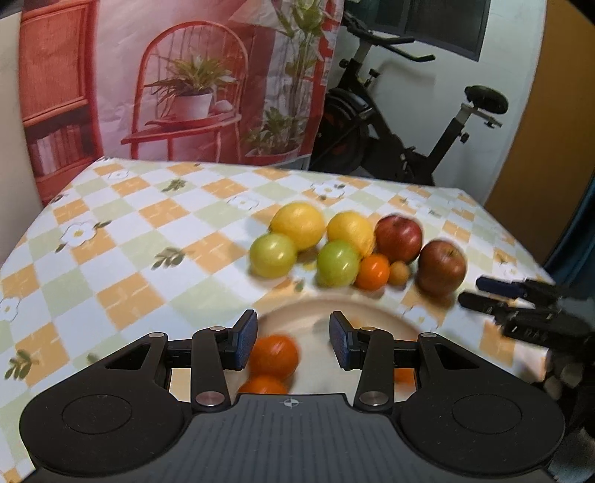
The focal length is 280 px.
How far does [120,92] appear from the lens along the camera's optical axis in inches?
21.46

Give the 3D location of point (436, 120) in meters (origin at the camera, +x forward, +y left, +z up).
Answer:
(1.208, -0.768, 0.689)

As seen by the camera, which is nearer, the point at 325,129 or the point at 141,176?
the point at 141,176

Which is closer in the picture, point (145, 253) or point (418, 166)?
point (145, 253)

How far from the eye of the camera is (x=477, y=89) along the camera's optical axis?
2.471ft

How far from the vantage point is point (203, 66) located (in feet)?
2.263

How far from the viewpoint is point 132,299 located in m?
0.233

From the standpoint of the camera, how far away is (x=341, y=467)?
1.56 inches

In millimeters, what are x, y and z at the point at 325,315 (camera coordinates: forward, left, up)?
(241, -31, -57)

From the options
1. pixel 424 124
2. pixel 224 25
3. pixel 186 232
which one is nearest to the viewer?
pixel 186 232

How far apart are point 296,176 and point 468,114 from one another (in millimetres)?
956

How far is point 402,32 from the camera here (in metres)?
1.161

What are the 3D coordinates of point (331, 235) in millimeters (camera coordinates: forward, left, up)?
(309, -45, 17)

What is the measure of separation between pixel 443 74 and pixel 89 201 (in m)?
1.565

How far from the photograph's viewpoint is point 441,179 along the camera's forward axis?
134.1 cm

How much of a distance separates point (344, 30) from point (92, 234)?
144.4 cm

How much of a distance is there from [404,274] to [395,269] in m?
0.013

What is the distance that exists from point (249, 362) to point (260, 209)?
24.6cm

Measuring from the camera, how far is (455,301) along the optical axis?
298 millimetres

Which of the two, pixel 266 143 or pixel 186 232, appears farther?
pixel 266 143

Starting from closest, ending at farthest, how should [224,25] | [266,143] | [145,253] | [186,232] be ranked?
[145,253], [186,232], [224,25], [266,143]

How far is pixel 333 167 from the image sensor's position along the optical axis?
1456mm

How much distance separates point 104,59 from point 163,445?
0.792 m
